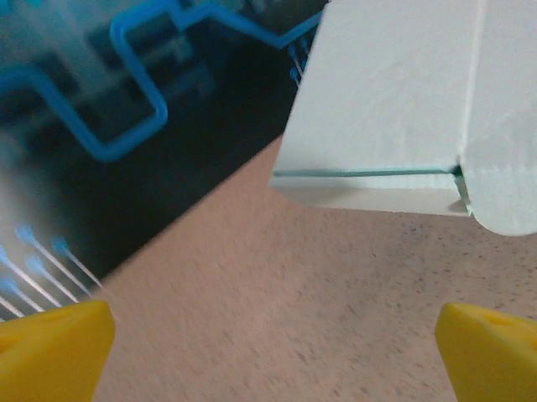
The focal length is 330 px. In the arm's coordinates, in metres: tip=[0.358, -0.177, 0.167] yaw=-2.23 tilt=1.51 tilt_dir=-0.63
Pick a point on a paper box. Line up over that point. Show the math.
Paper box: at (413, 119)
Spot straight below the gripper: below the picture
Gap right in the picture ≈ 0.073 m
Gap up in the picture ≈ 0.089 m
Picture right, in the arm's axes = (cos(yaw), sin(yaw)) = (cos(-2.23), sin(-2.23)) = (-0.612, -0.790)
Picture up, in the arm's axes = (-sin(yaw), cos(yaw)) = (0.790, -0.612)
Move = gap right × picture right + gap up × picture up = 0.073 × (-0.612, -0.790) + 0.089 × (0.790, -0.612) = (0.026, -0.112) m
New position = tip + move = (0.358, -0.177) + (0.026, -0.112) = (0.384, -0.289) m
Distance to move = √(0.026² + (-0.112)²) = 0.115 m
Lined up before the move (within 0.02 m)? 0.115 ≥ 0.02, so no
